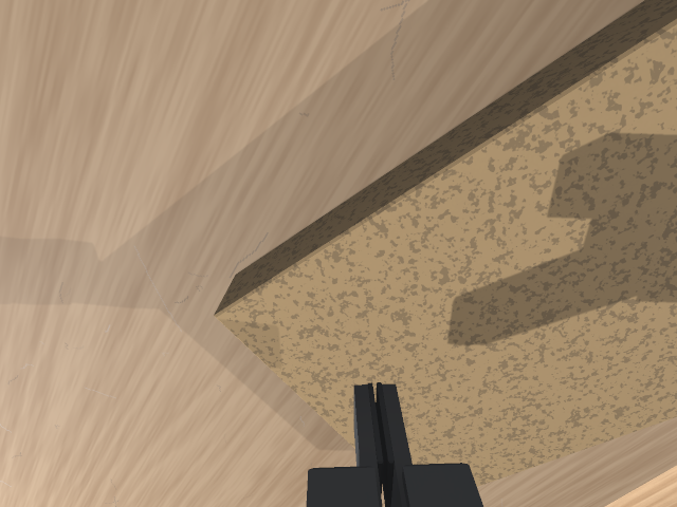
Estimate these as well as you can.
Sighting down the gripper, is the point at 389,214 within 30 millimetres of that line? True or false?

false

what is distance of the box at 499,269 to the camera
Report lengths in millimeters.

106

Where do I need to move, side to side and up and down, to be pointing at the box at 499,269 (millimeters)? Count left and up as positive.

(-36, 34)

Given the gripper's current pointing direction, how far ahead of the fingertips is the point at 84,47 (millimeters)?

49

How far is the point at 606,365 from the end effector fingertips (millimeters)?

80

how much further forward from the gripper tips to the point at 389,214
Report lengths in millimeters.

18

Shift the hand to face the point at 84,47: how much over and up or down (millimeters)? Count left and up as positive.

(82, 91)

